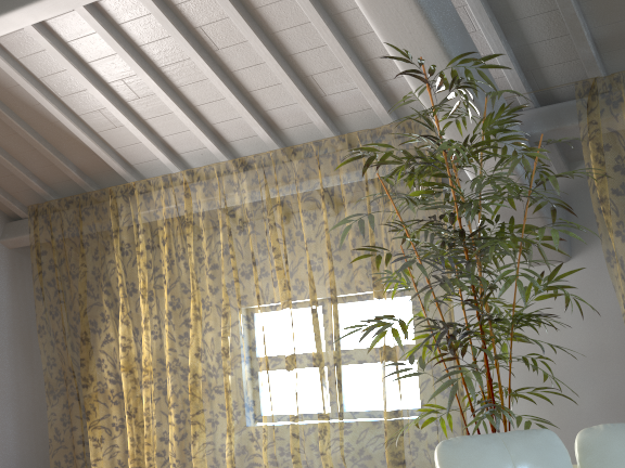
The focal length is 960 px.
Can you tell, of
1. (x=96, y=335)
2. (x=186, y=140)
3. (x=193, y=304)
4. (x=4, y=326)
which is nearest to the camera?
(x=186, y=140)

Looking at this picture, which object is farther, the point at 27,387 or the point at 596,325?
the point at 27,387

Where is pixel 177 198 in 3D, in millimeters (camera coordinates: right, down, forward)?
(-2220, -575, 15764)

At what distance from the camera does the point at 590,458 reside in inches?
133

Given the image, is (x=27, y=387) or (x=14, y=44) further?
(x=27, y=387)

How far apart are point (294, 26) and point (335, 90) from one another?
59 centimetres

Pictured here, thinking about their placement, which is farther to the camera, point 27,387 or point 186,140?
point 27,387

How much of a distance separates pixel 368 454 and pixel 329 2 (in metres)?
9.49

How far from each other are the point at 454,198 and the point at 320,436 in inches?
631

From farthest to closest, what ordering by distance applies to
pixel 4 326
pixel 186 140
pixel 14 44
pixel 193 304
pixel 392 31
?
1. pixel 193 304
2. pixel 4 326
3. pixel 186 140
4. pixel 14 44
5. pixel 392 31

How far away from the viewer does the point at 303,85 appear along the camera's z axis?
6.12 m

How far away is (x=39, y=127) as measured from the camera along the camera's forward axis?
694cm

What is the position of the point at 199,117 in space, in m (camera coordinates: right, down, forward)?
(-0.77, -0.79, 6.57)

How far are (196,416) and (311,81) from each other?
58.3ft

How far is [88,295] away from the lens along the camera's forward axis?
1759 cm

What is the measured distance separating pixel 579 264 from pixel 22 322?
15.0 ft

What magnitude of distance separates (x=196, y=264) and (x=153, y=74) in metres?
10.3

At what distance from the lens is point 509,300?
653 cm

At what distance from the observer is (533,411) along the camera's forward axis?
6.38m

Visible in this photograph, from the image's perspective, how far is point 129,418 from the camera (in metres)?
24.7

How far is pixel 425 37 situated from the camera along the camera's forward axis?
481 cm

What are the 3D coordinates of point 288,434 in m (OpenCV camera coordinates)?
(-0.38, 3.13, 14.78)

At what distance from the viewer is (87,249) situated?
17.7 meters
